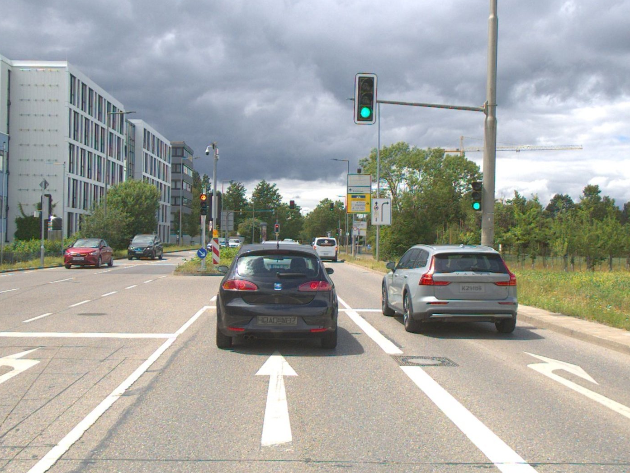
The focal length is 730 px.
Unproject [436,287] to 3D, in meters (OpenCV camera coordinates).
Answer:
(1.97, 0.78, 11.93)

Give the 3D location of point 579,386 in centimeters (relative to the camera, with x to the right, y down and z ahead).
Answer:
(281, 152, 787)

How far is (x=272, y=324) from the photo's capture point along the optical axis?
9691 millimetres

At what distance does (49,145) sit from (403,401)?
248 feet

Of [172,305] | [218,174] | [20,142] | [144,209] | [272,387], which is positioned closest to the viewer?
[272,387]

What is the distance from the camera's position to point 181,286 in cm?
2330

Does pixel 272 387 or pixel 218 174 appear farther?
pixel 218 174

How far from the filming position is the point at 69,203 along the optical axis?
254 ft

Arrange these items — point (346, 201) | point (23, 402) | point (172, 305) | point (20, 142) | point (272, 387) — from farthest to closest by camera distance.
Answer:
point (20, 142)
point (346, 201)
point (172, 305)
point (272, 387)
point (23, 402)

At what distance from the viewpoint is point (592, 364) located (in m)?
9.38

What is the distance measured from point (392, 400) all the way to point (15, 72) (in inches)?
3085

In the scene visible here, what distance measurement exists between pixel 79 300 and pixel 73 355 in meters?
9.00

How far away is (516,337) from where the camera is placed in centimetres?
1205

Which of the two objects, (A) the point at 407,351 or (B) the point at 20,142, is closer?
(A) the point at 407,351

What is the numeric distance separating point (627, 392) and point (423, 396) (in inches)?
84.6

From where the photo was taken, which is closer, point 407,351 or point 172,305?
point 407,351

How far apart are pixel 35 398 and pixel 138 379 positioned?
1.22m

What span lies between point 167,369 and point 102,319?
18.2ft

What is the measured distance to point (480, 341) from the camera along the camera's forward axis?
1143 cm

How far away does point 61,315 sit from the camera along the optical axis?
14.4m

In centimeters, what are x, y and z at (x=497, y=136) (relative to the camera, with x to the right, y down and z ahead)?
(544, -286, 2203)

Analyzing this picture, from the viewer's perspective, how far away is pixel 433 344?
1107 centimetres

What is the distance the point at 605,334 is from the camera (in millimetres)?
11520
